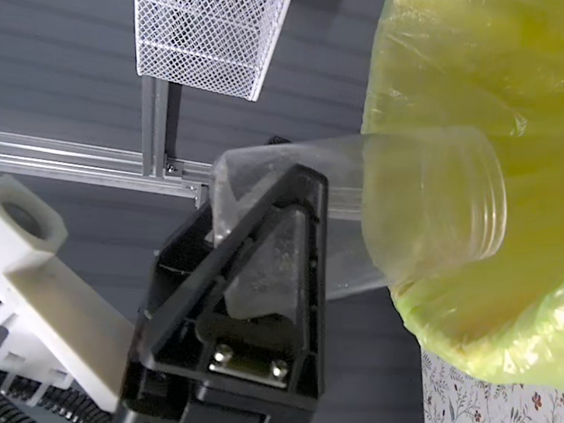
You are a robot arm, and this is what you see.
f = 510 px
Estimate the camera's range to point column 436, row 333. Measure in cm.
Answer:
23.1 centimeters from the camera.
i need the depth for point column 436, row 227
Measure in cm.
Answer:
Around 20.6 centimeters.
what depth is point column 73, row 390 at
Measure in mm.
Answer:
Estimated at 218 millimeters.
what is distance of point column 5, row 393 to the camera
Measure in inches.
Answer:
Depth: 8.9 inches.
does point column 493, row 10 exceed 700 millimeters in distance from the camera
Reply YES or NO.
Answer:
NO.
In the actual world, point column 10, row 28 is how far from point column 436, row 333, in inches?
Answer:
Somewhere around 23.9 inches.
